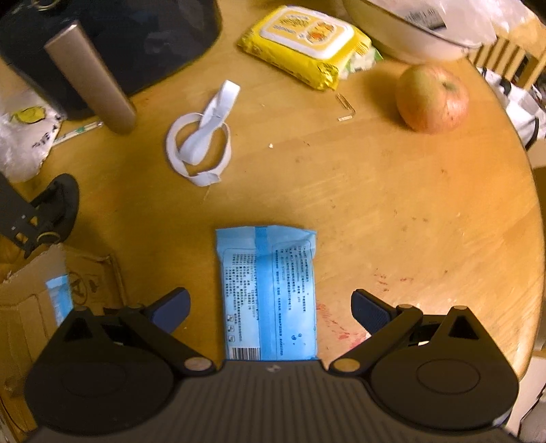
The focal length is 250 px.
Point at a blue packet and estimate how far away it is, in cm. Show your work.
Pixel: (269, 293)
Edge pixels: (221, 293), (314, 292)
Apparent span = sqrt((314 - 221)^2 + (293 - 292)^2) = 93 px
Actual span: about 7.2 cm
Distance = focal length * actual span / apparent span = 250 * 7.2 / 93 = 19.4 cm
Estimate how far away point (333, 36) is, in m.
0.19
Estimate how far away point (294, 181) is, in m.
0.22
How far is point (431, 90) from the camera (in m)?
0.16
